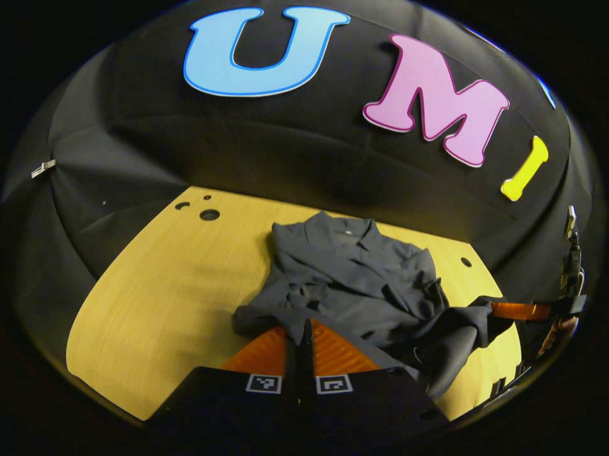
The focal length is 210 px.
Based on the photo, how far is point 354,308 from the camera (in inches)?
12.83

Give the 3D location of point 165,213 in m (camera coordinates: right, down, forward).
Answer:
(-0.373, -0.047, 0.456)

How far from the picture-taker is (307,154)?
42.7 cm

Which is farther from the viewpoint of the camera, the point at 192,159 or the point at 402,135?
the point at 192,159

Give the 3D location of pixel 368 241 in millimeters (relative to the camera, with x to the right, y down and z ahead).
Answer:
(164, 39, 504)

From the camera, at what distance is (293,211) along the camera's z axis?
56.1 cm

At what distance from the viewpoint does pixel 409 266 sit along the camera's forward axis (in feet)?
1.392

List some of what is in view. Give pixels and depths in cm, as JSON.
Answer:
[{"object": "yellow wooden table", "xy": [162, 297], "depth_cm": 26.7}, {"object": "gray garment", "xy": [351, 285], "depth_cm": 34.6}]

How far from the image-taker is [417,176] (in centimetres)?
42.8

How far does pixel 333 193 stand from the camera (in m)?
0.517

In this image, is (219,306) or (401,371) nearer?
(401,371)

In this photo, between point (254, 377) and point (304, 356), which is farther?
point (304, 356)

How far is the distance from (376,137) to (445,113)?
17.6cm

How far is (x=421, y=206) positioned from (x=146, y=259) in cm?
70.6

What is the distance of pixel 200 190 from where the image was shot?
1.878ft

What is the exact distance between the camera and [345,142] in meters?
0.391

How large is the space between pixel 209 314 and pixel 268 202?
395 mm

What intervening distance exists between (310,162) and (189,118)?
315mm
